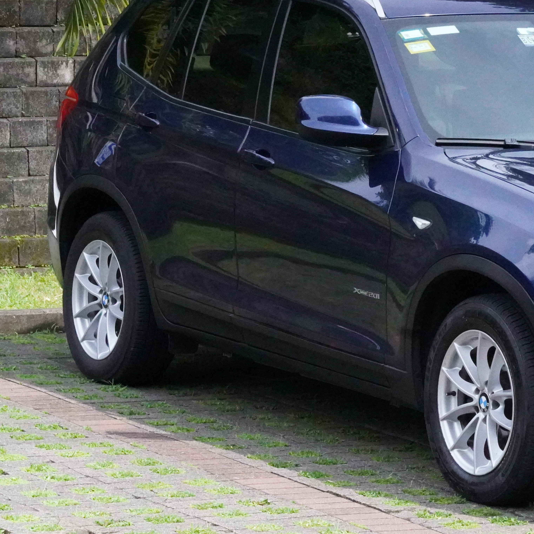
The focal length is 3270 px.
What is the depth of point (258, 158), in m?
11.765
